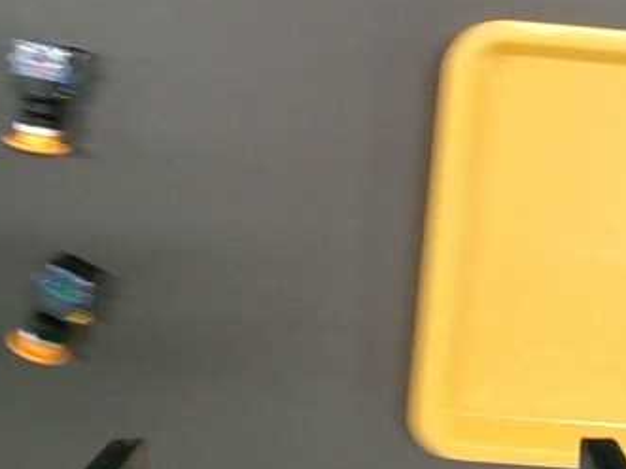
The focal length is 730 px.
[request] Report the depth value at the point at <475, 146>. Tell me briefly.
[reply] Close to 52.5 centimeters.
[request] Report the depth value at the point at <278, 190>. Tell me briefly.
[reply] Close to 55.5 centimeters.
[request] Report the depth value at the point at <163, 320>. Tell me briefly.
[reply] Close to 59.5 centimeters.
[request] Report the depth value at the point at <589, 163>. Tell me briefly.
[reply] Close to 51.8 centimeters.
